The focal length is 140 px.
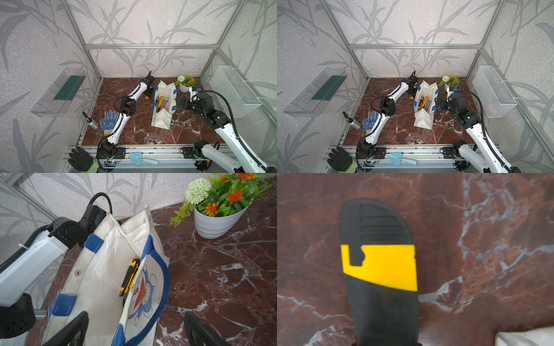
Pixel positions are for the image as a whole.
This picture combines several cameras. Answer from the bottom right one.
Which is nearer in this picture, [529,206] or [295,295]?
[295,295]

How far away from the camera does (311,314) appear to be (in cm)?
7.9

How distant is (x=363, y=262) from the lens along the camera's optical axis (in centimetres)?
7.2

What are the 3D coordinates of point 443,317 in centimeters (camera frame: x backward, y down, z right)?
(-9.8, 3.6, 1.8)

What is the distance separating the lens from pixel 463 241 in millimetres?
97

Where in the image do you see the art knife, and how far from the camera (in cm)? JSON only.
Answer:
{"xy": [381, 267], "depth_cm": 7.2}

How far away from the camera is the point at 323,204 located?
77 millimetres

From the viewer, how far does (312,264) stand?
0.08 metres

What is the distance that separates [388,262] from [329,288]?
0.141 ft

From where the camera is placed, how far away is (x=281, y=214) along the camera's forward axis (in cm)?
7.2

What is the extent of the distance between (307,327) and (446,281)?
0.311 ft

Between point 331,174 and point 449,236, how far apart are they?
7.6cm

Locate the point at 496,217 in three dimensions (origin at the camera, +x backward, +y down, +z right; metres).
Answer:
(-0.101, -0.024, 0.049)

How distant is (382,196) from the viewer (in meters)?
0.08

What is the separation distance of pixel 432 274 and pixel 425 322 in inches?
1.20

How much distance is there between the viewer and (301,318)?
0.08 m

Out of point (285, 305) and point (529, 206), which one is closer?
point (285, 305)
